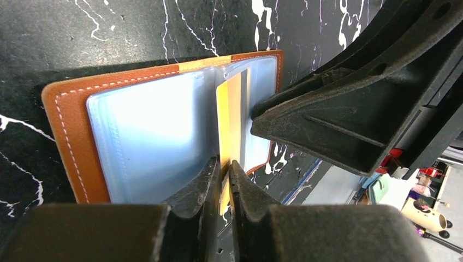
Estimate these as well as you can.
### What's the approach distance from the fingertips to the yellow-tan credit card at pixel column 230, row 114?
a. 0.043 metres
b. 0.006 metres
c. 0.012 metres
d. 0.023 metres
d

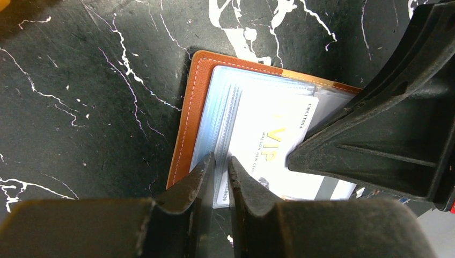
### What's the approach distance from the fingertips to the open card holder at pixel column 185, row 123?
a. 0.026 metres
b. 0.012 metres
b

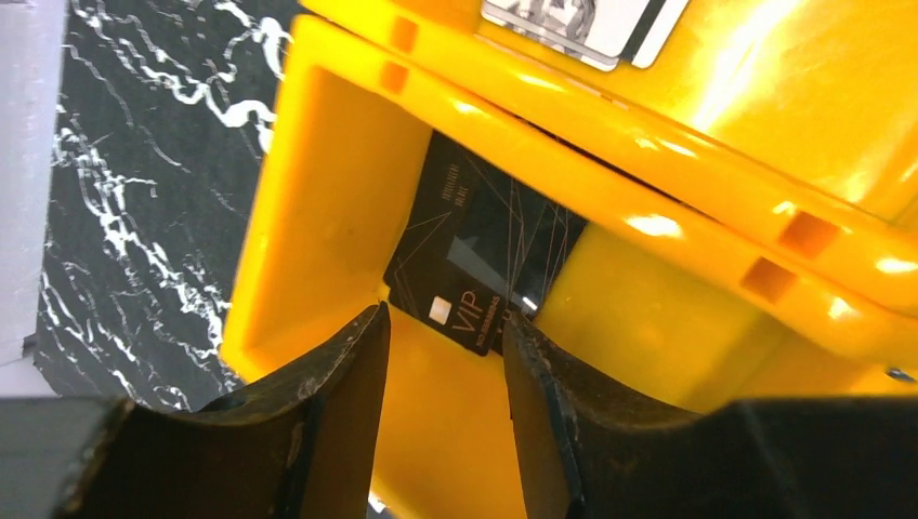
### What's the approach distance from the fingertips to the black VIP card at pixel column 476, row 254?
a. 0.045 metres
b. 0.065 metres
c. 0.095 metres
a

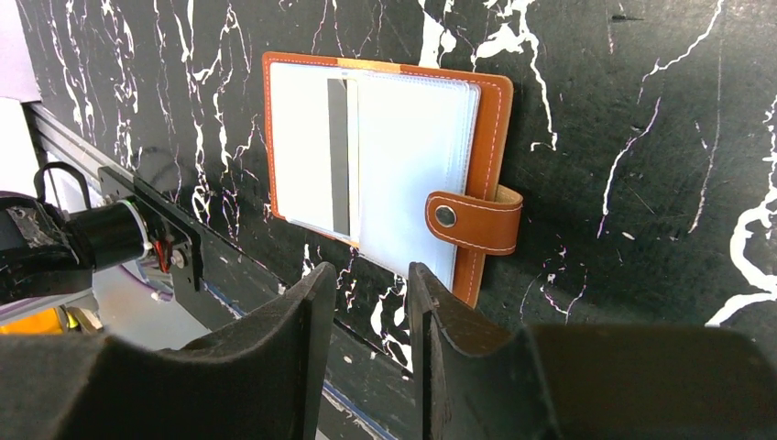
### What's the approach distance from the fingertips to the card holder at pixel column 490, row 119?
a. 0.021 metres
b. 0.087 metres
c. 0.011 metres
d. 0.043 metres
d

